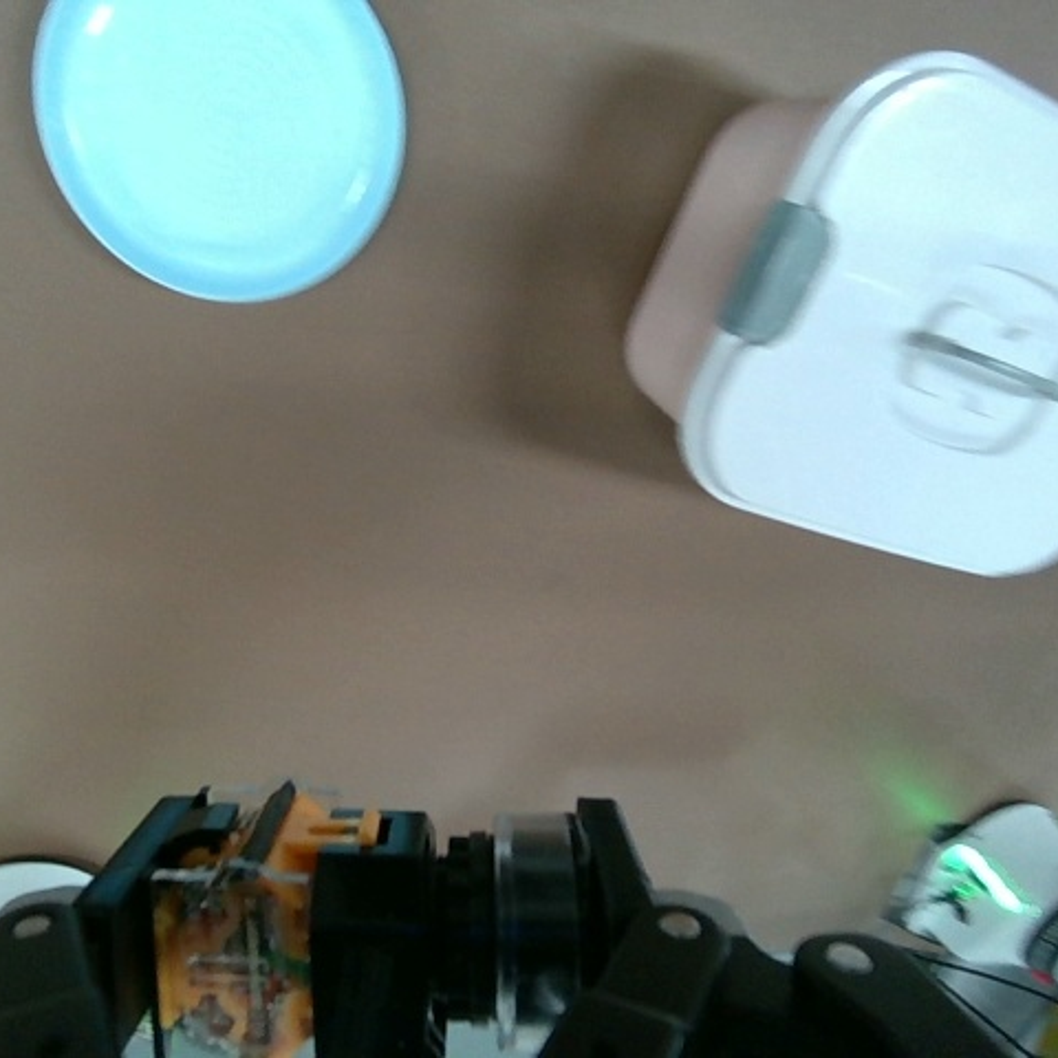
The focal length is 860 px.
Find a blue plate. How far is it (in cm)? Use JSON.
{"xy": [223, 133], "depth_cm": 45.8}
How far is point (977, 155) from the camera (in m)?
0.412
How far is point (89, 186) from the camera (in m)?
0.451
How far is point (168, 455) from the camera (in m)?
0.544
